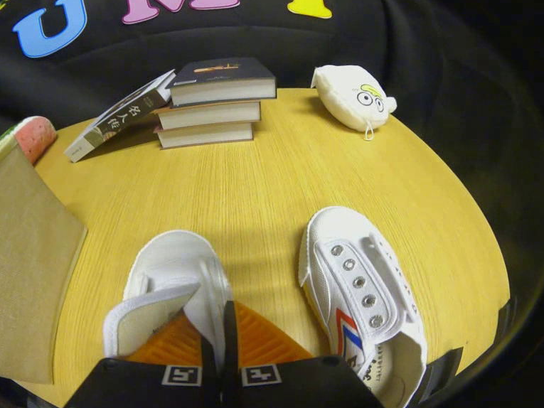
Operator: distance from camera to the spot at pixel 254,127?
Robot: Around 42.6 centimeters.
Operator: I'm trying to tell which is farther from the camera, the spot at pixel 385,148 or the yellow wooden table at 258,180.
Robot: The spot at pixel 385,148.
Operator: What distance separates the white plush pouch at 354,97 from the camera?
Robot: Around 37.5 centimeters.
